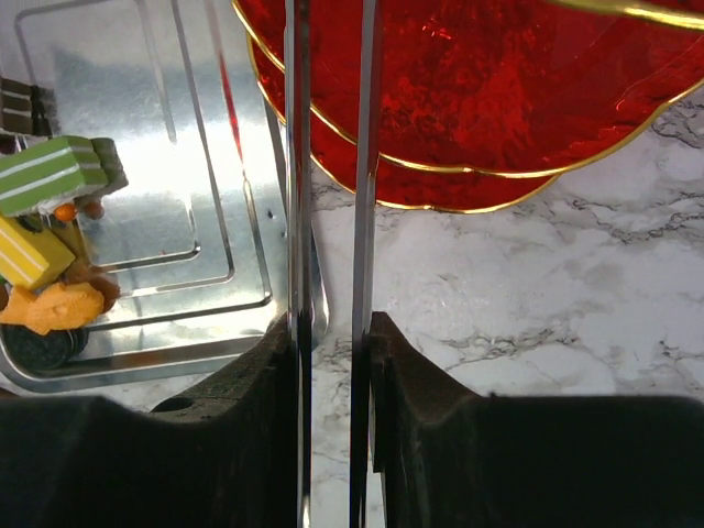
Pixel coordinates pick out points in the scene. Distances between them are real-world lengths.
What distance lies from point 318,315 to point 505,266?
0.458 ft

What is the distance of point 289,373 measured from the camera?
101mm

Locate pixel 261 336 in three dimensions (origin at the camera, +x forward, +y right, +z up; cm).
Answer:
(32.6, -7.0, -5.3)

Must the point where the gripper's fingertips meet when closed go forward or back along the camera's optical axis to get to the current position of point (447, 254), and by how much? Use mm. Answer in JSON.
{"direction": "forward", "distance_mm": 161}

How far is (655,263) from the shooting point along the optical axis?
1.008ft

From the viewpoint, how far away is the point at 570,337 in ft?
1.052

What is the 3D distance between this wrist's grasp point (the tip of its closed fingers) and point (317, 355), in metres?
0.188

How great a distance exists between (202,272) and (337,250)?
0.328ft

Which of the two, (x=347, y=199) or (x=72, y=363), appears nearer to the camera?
(x=347, y=199)

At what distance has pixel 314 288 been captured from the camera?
312 millimetres

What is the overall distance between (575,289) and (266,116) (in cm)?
25.1

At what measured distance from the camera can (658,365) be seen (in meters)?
0.324

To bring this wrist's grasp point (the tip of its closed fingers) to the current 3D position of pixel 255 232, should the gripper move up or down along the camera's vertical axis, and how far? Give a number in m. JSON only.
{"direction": "up", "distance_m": 0.042}

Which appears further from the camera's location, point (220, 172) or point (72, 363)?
point (72, 363)

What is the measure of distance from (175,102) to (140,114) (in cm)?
2.6

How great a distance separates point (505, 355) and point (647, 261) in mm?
121

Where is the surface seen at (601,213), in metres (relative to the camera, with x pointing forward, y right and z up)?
(0.301, 0.173, 0.036)

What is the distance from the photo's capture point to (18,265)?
28.9 centimetres

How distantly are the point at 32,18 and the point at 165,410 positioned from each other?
0.338 m

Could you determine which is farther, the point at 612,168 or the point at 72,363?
the point at 72,363

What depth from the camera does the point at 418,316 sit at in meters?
0.321

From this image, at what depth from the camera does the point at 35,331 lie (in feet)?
0.991

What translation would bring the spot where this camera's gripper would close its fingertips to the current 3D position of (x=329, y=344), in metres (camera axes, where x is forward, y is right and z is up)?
(0.178, -0.012, -0.041)

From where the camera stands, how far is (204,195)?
0.305m

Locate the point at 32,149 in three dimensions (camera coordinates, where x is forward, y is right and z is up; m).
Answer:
(0.273, -0.205, 0.075)
